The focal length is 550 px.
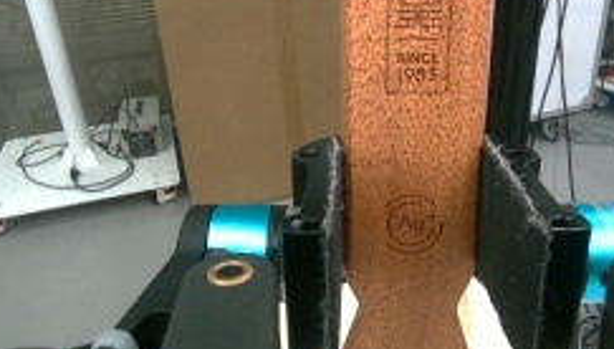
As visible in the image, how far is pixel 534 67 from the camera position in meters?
1.22

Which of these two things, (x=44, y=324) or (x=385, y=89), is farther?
(x=44, y=324)

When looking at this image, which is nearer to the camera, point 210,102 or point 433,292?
point 433,292

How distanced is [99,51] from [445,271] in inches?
95.89

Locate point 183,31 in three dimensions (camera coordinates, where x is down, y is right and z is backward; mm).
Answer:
(-434, -371, -1692)

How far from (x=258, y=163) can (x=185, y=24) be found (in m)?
0.52

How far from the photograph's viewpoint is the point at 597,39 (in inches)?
87.78

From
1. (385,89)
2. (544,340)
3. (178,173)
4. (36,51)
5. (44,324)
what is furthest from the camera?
(36,51)

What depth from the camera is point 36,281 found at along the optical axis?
1694mm

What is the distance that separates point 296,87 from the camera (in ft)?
5.99

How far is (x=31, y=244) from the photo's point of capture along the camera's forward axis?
1869mm

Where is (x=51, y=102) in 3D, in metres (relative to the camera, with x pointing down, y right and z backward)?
(-0.309, -1.084, -2.430)

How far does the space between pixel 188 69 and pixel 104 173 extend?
587 millimetres

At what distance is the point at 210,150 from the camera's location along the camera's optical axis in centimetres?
188.3

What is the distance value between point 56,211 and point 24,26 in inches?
31.39

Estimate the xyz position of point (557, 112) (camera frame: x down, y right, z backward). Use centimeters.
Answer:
(-26.2, 106.1, -223.7)

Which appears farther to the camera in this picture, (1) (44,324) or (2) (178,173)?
(2) (178,173)

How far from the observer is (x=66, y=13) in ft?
7.30

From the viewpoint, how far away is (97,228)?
191.6 centimetres

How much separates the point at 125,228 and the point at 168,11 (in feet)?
2.42

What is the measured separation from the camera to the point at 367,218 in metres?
0.11

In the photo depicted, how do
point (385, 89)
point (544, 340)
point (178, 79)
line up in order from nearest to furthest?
point (544, 340) → point (385, 89) → point (178, 79)

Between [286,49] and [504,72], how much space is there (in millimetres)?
763
